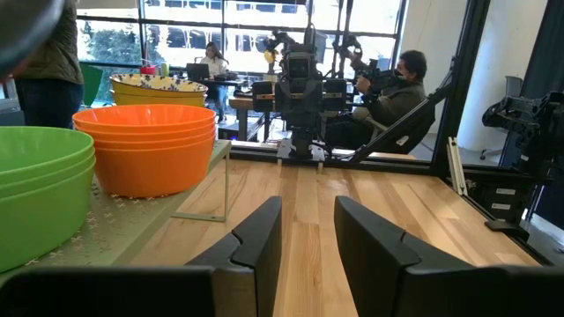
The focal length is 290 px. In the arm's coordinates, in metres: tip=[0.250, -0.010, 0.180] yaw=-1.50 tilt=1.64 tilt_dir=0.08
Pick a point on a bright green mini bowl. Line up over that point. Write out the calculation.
Bright green mini bowl: pixel (18, 187)
Going straight down, the gripper lands: below the image
Gap right in the image ≈ -0.138 m
Gap up in the image ≈ 0.026 m
Image right, in the arm's axes = (cos(yaw), sin(yaw)) = (cos(-1.50), sin(-1.50)) = (0.071, -0.997)
Image up, in the arm's axes = (-sin(yaw), cos(yaw)) = (0.997, 0.071)
Move = gap right * image right + gap up * image up = -0.138 * (0.071, -0.997) + 0.026 * (0.997, 0.071) = (0.016, 0.139) m
Target = tip + move = (0.250, -0.010) + (0.016, 0.139) = (0.266, 0.129) m
Length of the move = sqrt(0.016^2 + 0.139^2) = 0.140 m
Lined up already (within 0.02 m)? 0.140 >= 0.02, so no
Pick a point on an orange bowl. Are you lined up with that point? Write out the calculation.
Orange bowl: pixel (137, 173)
Going straight down, the gripper lands: below the image
Gap right in the image ≈ -0.126 m
Gap up in the image ≈ 0.112 m
Image right, in the arm's axes = (cos(yaw), sin(yaw)) = (cos(-1.50), sin(-1.50)) = (0.071, -0.997)
Image up, in the arm's axes = (-sin(yaw), cos(yaw)) = (0.997, 0.071)
Move = gap right * image right + gap up * image up = -0.126 * (0.071, -0.997) + 0.112 * (0.997, 0.071) = (0.103, 0.134) m
Target = tip + move = (0.250, -0.010) + (0.103, 0.134) = (0.353, 0.124) m
Length of the move = sqrt(0.103^2 + 0.134^2) = 0.169 m
Lined up (within 0.02 m)? 0.169 >= 0.02, so no
